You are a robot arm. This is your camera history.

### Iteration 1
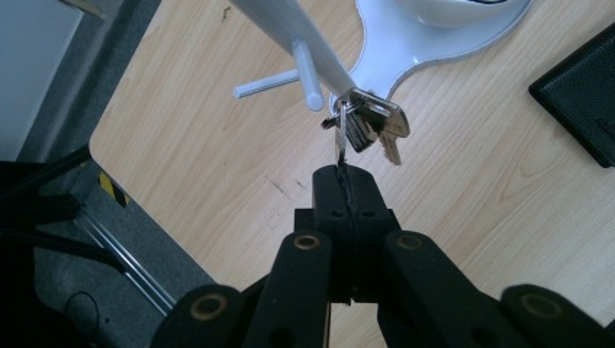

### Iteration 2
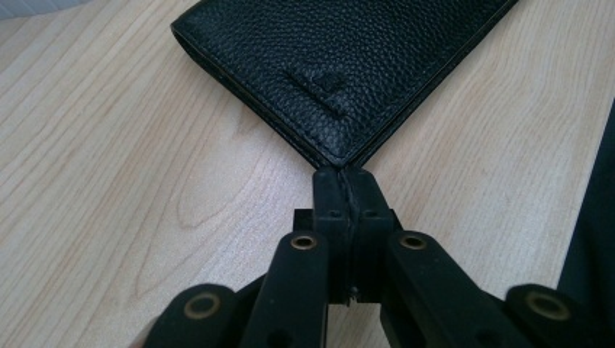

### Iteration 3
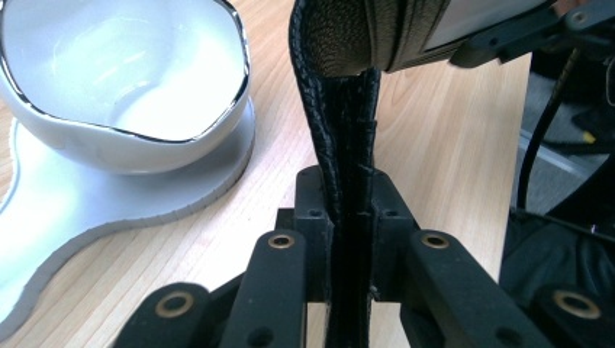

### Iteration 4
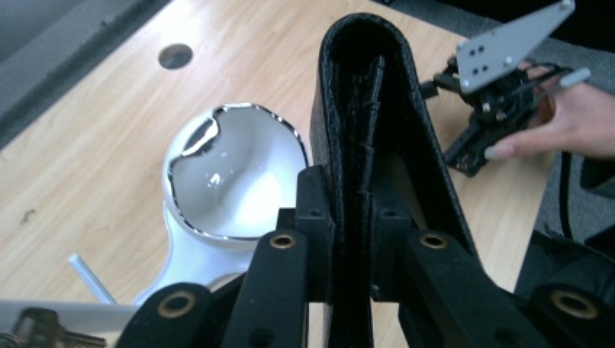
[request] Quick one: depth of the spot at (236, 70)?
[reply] Roughly 442 millimetres
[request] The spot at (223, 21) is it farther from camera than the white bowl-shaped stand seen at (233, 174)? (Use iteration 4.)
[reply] Yes
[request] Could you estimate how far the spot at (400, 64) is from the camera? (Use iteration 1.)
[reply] Roughly 308 millimetres
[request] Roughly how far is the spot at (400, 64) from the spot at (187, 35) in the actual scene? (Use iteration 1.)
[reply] Roughly 273 millimetres
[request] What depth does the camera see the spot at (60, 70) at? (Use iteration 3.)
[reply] Roughly 180 millimetres
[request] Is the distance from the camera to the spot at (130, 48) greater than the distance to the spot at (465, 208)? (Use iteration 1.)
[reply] Yes
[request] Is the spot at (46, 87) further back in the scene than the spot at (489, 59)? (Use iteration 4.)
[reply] Yes
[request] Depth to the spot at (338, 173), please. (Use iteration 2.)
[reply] Roughly 106 millimetres
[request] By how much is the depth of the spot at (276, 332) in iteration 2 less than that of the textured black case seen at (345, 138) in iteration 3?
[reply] 38 millimetres
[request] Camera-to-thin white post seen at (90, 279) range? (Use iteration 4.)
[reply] Roughly 232 millimetres
